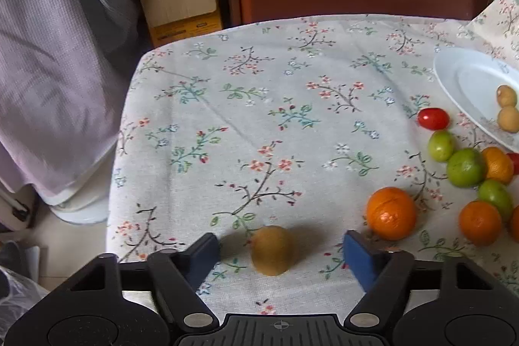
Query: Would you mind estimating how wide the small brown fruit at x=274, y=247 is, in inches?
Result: Probably around 0.9 inches.
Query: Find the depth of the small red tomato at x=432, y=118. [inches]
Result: Somewhere near 8.7 inches.
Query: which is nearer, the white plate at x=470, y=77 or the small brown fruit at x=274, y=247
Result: Pretty sure it's the small brown fruit.
